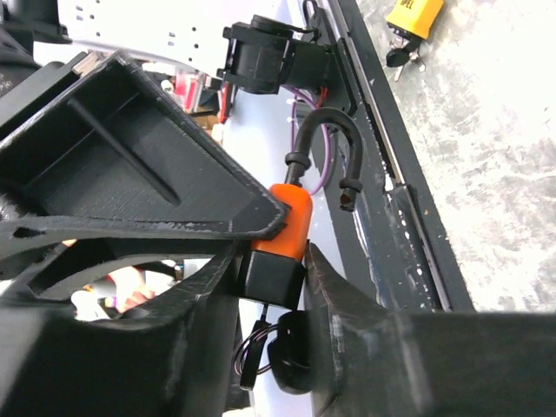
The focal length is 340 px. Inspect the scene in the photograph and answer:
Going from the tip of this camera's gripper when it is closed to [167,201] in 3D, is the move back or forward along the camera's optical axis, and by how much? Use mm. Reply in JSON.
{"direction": "back", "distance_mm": 37}

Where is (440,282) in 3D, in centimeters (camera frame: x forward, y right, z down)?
(31.3, 14.4, 7.0)

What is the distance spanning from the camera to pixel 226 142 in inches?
38.00

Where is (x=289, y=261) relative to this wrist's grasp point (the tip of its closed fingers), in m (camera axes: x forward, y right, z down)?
(-0.038, 0.007, -0.001)

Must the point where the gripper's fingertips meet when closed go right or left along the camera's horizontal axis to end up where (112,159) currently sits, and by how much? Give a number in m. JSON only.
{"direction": "left", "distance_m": 0.054}

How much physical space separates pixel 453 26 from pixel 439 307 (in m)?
0.26

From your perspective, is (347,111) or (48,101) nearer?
(48,101)

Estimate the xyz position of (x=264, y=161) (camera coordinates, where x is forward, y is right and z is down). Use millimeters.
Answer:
(699, -41, -93)

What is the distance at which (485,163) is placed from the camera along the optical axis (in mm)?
272

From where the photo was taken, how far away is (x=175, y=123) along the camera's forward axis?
0.389 ft

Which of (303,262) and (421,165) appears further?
(421,165)

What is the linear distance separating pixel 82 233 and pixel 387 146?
337 mm

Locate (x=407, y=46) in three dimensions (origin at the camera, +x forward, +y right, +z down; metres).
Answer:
(0.328, 0.119, -0.155)

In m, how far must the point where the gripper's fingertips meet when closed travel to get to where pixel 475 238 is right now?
0.21

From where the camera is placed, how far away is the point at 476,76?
0.28 metres

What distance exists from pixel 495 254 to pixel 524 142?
0.09 m

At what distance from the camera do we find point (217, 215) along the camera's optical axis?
111 millimetres

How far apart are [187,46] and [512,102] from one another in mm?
346

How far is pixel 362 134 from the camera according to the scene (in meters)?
0.42

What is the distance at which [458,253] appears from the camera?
0.29 m

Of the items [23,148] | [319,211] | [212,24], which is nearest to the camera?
[23,148]

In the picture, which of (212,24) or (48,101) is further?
(212,24)

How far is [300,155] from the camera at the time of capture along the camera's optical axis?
130 millimetres

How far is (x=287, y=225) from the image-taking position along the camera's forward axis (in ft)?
0.38

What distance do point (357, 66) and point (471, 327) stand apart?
0.45 m

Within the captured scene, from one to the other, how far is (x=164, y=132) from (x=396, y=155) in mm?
301

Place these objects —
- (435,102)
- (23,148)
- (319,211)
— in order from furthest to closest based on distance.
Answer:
(319,211)
(435,102)
(23,148)
